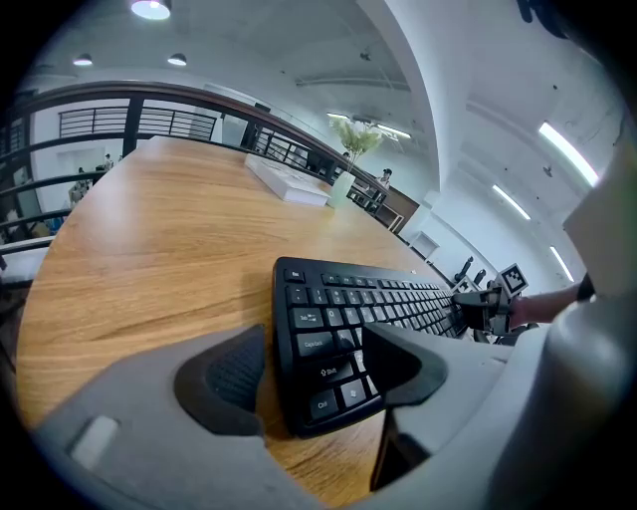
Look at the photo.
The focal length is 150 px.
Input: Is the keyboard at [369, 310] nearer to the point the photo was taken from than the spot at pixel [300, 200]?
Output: yes
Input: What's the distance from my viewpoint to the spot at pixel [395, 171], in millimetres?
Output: 4545 millimetres
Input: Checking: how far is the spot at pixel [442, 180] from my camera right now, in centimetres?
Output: 324.1 centimetres
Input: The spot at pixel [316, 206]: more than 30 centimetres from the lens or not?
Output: yes
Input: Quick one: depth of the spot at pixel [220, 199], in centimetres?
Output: 21.1 centimetres
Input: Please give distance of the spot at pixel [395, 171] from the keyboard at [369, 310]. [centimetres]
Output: 592.6 centimetres
